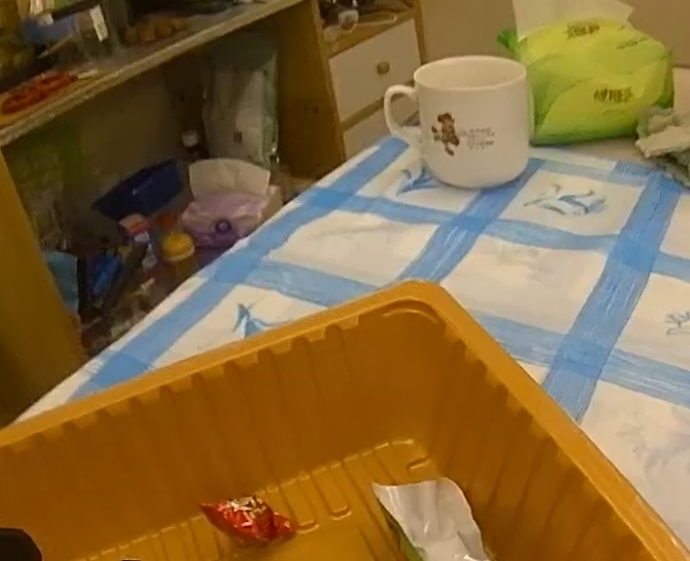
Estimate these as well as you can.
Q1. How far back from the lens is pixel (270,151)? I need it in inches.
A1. 48.9 inches, roughly.

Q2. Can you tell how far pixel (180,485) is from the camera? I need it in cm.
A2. About 30.4 centimeters.

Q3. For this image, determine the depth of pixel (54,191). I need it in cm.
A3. The depth is 114.5 centimeters.

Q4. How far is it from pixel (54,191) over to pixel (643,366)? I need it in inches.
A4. ~40.7 inches

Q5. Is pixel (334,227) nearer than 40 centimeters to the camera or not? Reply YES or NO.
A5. NO

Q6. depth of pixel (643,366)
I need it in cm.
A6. Close to 35.3 centimeters.

